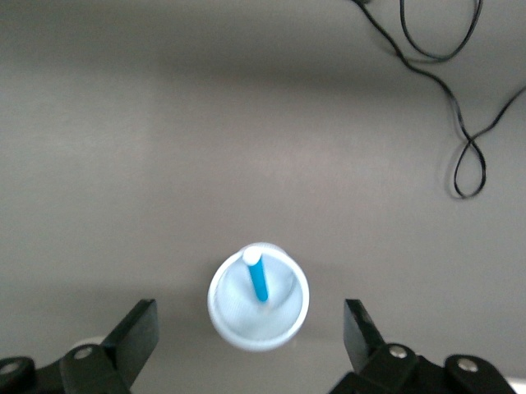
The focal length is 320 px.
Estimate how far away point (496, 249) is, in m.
0.395
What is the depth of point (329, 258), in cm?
38.8
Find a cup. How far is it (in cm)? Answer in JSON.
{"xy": [279, 324], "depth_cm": 31.9}
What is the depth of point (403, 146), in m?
0.399
